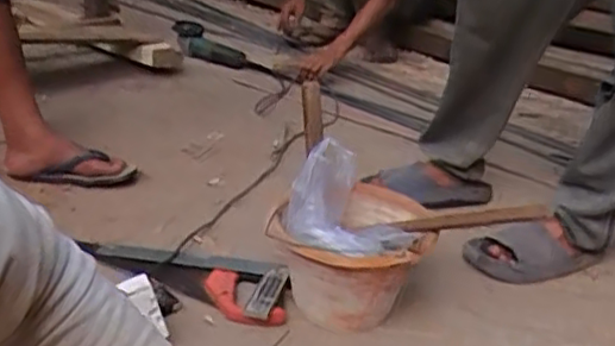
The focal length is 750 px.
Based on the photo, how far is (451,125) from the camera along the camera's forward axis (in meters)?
1.490

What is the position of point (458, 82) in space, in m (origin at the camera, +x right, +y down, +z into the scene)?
(0.288, -0.172, 1.440)

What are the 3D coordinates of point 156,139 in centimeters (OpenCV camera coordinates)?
(-37.3, -8.2, 185.1)

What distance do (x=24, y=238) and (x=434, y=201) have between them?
120.9cm

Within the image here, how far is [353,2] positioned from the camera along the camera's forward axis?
7.684 feet

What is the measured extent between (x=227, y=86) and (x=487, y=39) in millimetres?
1033

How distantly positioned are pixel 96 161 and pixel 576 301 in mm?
947

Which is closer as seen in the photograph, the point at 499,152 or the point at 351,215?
the point at 351,215

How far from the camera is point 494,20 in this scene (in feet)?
4.111

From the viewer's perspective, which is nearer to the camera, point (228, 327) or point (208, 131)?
point (228, 327)

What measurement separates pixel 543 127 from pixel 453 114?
29.09 inches

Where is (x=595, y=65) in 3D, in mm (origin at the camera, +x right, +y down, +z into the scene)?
(909, -338, 2391)

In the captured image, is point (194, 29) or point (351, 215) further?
point (194, 29)

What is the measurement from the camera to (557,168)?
1809 millimetres

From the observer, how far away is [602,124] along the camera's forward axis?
4.538ft

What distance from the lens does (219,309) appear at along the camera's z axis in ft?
3.828

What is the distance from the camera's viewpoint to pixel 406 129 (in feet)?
6.437

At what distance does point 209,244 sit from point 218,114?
709mm

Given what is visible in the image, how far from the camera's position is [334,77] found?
7.403ft

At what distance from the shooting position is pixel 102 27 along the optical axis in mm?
2329

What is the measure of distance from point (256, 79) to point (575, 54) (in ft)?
3.426

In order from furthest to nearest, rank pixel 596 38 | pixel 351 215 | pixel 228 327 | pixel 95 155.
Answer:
pixel 596 38 > pixel 95 155 > pixel 351 215 > pixel 228 327

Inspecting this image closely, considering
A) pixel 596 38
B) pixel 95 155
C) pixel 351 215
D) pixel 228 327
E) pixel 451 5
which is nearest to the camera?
pixel 228 327
